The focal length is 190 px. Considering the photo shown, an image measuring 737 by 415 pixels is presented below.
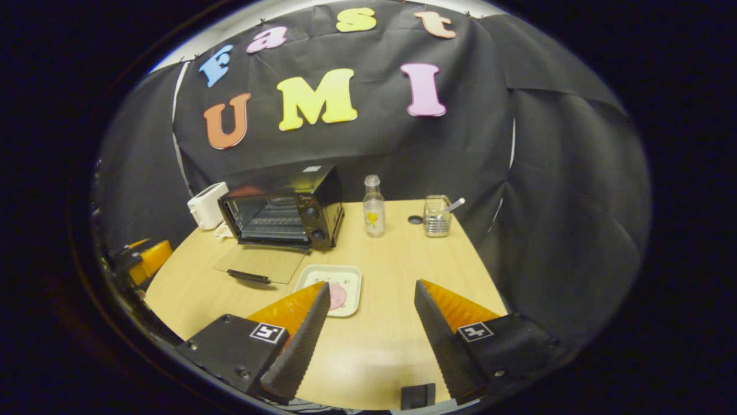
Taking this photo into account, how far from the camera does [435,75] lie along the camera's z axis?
0.598 metres

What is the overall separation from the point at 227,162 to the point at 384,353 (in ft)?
3.666

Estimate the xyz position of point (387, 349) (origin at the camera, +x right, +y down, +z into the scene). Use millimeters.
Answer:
(33, 277, 234)

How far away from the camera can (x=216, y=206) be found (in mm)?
641

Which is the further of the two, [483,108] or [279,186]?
[483,108]

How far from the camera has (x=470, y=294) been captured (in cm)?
31.9

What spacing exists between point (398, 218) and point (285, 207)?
0.420 meters

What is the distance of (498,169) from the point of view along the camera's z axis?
77.3 centimetres

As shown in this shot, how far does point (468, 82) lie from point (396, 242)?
87.5 cm

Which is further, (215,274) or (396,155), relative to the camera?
(396,155)

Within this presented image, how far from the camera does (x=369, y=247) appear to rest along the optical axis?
1.667ft

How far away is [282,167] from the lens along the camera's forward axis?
0.805 meters

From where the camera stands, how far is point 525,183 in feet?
2.121

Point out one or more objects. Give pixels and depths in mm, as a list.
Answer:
- white tray (321, 274): 420 mm
- pink round food (336, 296): 357 mm

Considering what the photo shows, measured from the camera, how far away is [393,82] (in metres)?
0.633

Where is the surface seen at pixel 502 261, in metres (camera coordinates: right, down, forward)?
(0.758, 0.337, 0.819)

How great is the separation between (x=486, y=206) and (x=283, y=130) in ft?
3.626

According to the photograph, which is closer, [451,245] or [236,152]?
[451,245]
